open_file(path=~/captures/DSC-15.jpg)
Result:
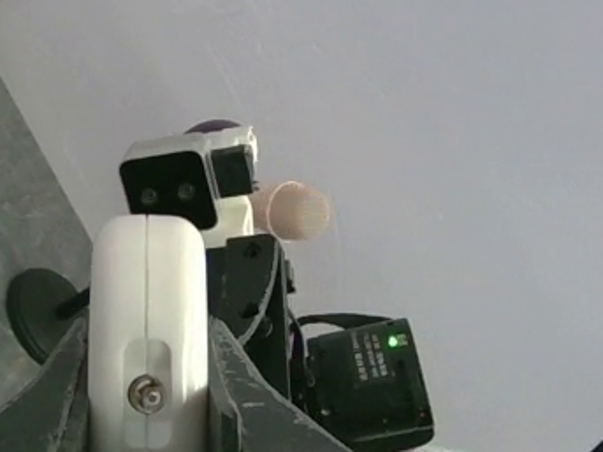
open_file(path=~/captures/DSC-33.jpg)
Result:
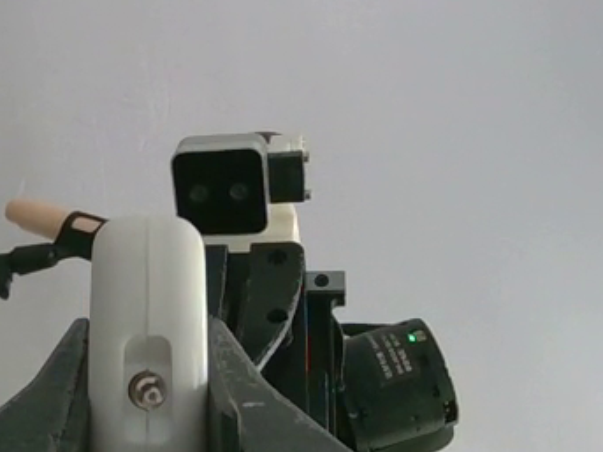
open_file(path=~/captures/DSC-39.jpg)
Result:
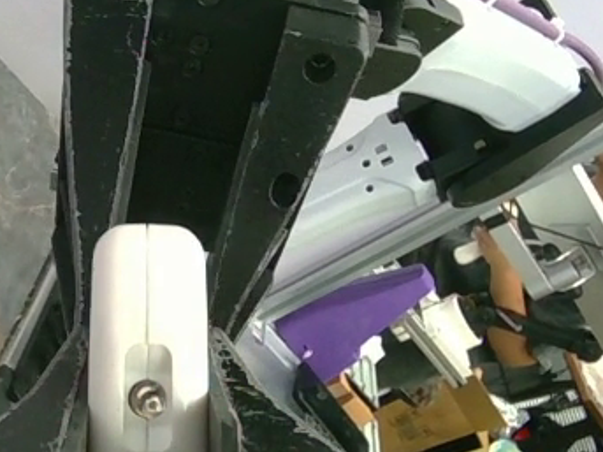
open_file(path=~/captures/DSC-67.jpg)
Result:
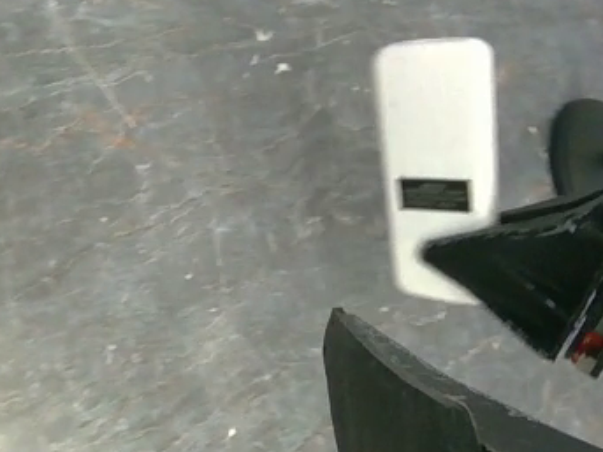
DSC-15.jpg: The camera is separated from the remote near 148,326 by 0.105 meters.
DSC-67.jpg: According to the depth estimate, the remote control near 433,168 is 0.387 meters from the camera.
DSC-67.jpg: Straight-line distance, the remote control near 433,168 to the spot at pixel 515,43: 0.331 meters.
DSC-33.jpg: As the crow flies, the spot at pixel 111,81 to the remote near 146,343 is 0.850 meters.
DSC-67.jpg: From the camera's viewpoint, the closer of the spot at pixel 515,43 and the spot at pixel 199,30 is the spot at pixel 199,30.
